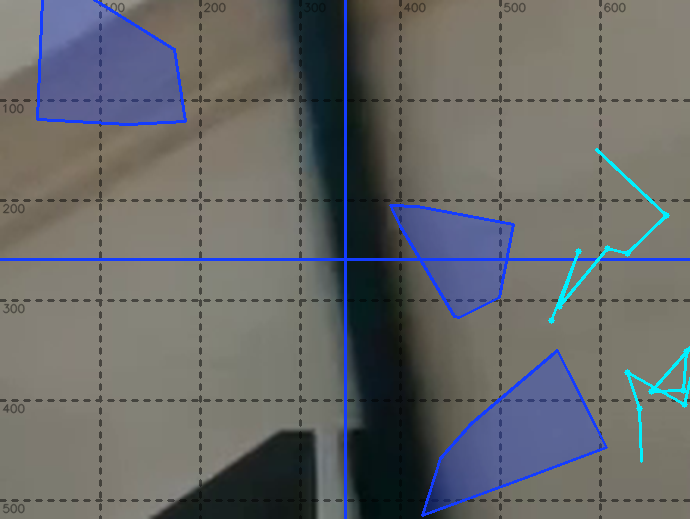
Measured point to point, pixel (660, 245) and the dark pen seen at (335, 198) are 0.052 meters apart.
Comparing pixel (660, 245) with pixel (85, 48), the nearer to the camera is pixel (660, 245).
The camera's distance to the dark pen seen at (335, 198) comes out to 0.165 meters.
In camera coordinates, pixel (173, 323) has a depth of 0.176 meters.
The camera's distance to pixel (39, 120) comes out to 0.182 meters.
